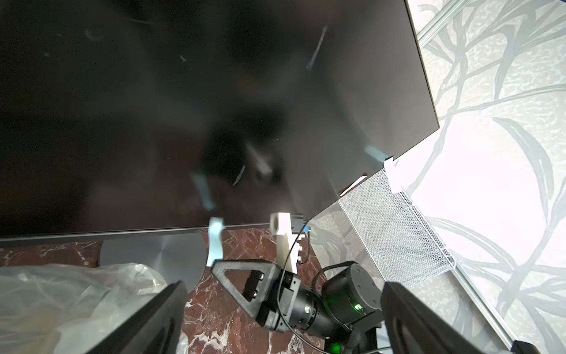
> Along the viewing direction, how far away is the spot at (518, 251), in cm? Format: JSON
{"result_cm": 52.7}
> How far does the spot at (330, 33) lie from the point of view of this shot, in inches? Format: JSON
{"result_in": 6.0}
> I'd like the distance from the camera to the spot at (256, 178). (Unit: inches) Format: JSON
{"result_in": 10.9}
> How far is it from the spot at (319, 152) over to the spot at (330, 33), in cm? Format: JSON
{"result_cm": 15.0}
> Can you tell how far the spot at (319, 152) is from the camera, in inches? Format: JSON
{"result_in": 11.3}
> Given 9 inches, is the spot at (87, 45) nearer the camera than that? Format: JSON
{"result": true}
